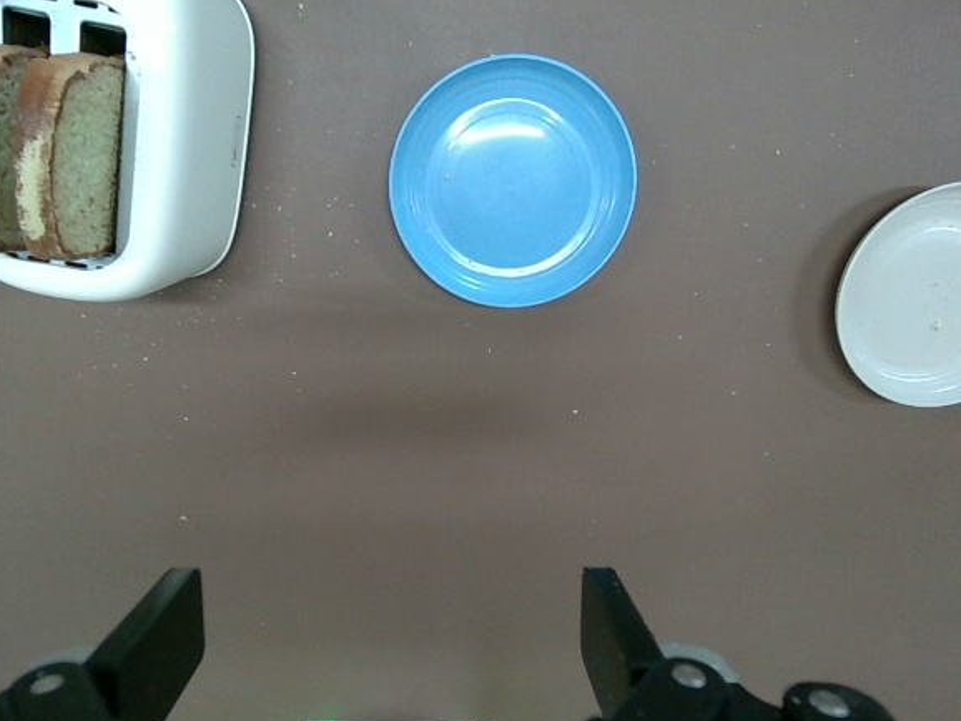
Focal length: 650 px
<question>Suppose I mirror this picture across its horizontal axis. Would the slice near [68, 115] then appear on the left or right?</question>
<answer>left</answer>
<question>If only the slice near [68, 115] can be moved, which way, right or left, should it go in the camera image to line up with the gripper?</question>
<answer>right</answer>
